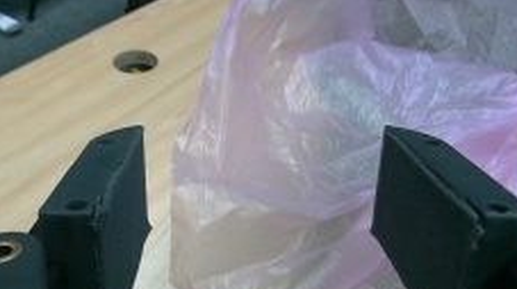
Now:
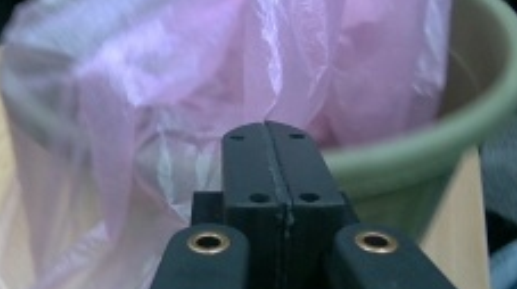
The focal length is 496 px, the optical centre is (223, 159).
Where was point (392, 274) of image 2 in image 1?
on the gripper
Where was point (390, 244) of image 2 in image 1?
on the gripper
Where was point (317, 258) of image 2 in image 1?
on the gripper
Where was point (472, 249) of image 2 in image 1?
out of view
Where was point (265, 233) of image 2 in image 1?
on the gripper
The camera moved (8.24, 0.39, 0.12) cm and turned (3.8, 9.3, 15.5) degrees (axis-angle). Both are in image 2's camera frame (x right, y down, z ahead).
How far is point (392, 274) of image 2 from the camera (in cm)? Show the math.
Match in image 1: it moves with the camera, so can't triangulate
Depth by eye ≈ 6.8 cm
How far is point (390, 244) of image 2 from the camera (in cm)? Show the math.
Match in image 1: it moves with the camera, so can't triangulate
Depth by eye ≈ 7.5 cm
